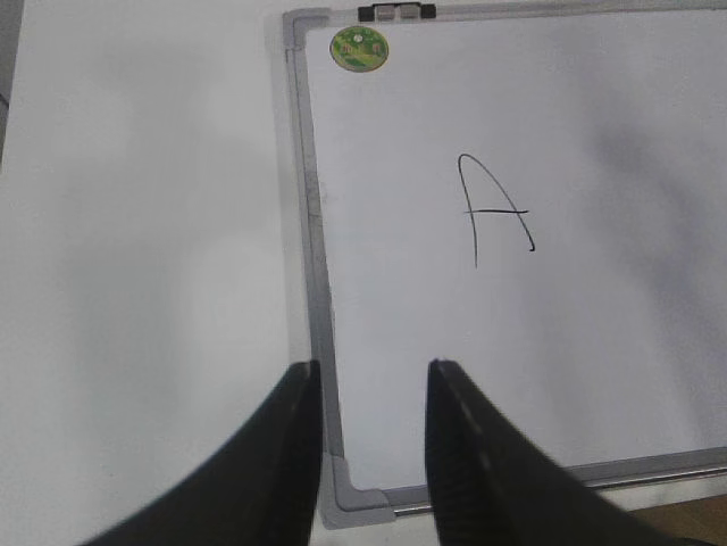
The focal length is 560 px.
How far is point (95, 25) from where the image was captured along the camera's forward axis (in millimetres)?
559

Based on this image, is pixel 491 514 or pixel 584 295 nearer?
pixel 491 514

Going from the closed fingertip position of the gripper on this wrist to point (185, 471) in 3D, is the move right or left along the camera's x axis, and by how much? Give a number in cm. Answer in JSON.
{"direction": "left", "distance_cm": 13.0}

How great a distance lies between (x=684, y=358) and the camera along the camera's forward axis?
46.0cm

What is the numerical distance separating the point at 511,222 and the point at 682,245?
15.2 cm

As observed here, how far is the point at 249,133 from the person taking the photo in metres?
0.52

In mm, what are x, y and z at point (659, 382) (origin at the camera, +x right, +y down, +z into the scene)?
(236, 102, 451)

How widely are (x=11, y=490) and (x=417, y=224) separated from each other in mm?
364

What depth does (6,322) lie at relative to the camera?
17.29 inches

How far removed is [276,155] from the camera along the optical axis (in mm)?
514

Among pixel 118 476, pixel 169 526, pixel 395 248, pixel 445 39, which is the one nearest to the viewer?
pixel 169 526

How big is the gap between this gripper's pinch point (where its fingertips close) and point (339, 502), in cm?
31.3

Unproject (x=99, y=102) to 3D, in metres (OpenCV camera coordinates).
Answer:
(-0.246, -0.141, 0.524)

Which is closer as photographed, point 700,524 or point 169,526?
point 169,526

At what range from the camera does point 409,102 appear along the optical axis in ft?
1.79

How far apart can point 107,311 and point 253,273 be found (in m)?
0.12

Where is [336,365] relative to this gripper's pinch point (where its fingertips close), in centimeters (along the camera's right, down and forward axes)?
(-2.4, 5.2, 32.0)

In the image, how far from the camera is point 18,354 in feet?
1.41

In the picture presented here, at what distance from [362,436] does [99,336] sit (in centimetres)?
21.9

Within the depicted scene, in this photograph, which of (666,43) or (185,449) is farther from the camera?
(666,43)

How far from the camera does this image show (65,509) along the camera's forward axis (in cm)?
39.0

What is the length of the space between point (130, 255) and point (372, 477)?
26.4 centimetres

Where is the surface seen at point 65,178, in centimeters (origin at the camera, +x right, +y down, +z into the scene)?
(-26.0, -6.7, 49.2)

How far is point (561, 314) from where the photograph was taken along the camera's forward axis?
0.47 m

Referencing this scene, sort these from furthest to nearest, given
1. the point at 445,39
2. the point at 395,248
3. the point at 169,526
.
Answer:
the point at 445,39
the point at 395,248
the point at 169,526

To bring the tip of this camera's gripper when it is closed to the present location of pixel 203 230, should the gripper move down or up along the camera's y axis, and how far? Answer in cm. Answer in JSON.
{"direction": "up", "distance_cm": 5.6}

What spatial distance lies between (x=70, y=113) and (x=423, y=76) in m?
0.33
